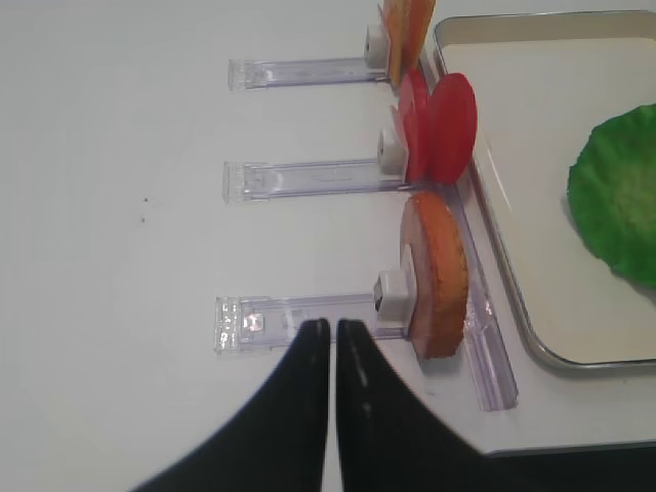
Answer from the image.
When you look at this photo, can you tell me which of the two, the surface at (38, 30) or the surface at (361, 346), is positioned farther away from the camera that took it? Format: JSON
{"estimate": "surface at (38, 30)"}
Could you work out the distance between the surface at (459, 55) and the surface at (419, 111), in centimeters? Roughly is fine. Format: JSON
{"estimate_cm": 18}
Work out which of the surface at (353, 216) and the surface at (459, 55) is closer to the camera. Format: JSON
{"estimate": "surface at (353, 216)"}
Depth of the surface at (29, 233) from the viewer, in centimeters? Roughly is fine. Format: JSON
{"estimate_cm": 40}
